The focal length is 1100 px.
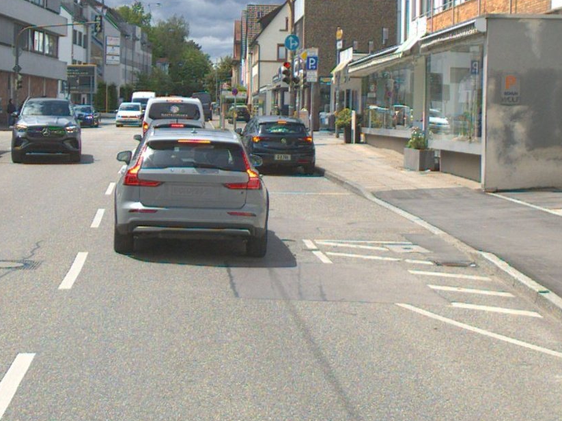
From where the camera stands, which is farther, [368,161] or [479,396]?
[368,161]

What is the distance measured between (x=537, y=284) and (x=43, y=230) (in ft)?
24.1

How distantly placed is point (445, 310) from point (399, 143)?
2462 cm

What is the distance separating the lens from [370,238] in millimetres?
15785

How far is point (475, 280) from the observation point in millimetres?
11998

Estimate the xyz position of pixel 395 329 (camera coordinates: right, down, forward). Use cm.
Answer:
(89, 89, 876)

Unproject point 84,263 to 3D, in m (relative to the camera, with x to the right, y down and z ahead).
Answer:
(-2.17, 0.56, 12.11)

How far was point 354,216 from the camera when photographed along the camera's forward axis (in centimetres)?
1899

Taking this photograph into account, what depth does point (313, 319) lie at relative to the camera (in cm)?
908

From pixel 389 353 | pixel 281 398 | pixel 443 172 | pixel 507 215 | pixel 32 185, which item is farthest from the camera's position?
pixel 443 172

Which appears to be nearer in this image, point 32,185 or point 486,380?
point 486,380

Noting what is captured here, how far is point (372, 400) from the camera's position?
6.49 m

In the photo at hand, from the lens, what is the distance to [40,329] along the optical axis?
8183mm

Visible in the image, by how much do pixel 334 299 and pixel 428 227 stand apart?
7.35 m

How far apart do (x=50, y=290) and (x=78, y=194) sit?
1166 centimetres

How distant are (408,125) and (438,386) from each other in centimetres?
2789

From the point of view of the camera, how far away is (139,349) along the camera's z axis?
7684 mm

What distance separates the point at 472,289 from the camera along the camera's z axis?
11.3 metres

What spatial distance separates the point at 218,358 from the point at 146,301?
2522 mm

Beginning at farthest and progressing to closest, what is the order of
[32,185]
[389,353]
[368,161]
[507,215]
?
[368,161], [32,185], [507,215], [389,353]

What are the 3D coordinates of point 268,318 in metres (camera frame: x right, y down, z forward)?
(-0.10, 0.83, 9.01)

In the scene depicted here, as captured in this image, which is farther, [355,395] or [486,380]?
[486,380]

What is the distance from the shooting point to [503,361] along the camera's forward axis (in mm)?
7675
